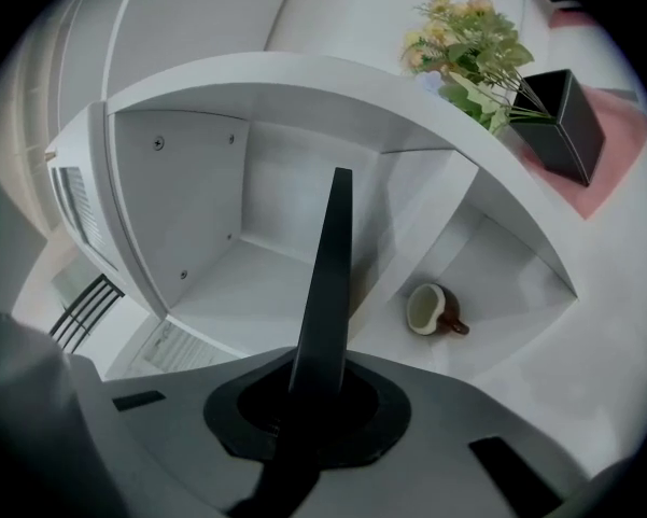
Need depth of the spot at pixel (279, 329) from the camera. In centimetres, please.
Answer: 23.2 centimetres from the camera.
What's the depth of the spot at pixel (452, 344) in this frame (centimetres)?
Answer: I'd estimate 23.1 centimetres.
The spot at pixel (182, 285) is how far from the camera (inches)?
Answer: That's 8.3 inches.
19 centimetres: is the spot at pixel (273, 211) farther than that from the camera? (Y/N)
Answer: Y
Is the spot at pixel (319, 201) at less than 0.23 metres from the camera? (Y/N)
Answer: N
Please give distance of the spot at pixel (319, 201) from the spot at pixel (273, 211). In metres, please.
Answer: I'd say 0.102 metres.
